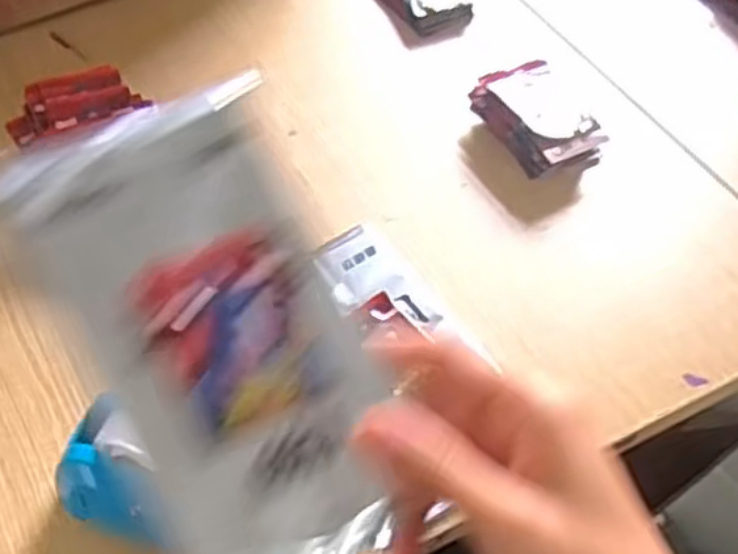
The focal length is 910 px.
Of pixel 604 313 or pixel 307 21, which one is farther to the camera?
pixel 307 21

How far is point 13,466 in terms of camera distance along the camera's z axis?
1.527 feet

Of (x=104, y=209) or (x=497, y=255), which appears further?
(x=497, y=255)

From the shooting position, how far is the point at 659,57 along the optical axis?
0.721m

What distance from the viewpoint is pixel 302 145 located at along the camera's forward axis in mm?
631

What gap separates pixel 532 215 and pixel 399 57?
168 mm

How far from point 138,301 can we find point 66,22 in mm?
457

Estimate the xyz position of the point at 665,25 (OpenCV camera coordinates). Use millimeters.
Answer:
(227, -194, 751)

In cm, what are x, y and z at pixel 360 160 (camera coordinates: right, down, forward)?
(-0.7, -7.8, 62.7)

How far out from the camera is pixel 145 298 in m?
0.309

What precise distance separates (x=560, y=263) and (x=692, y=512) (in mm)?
735

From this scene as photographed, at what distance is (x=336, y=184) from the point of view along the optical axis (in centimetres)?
61.2

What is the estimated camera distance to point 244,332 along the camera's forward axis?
31.5 centimetres

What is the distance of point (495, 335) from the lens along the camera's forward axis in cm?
54.3

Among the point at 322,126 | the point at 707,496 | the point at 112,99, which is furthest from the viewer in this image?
the point at 707,496

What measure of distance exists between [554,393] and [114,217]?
0.981ft

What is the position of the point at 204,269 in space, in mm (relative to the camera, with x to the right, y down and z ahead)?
(-59, -3, 320)

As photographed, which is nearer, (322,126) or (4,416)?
(4,416)

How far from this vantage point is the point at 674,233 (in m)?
0.603

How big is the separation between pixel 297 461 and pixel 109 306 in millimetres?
83

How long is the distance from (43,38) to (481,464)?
521 mm

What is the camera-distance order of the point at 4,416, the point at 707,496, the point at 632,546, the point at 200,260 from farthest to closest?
1. the point at 707,496
2. the point at 4,416
3. the point at 200,260
4. the point at 632,546

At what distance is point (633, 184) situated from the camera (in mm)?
634
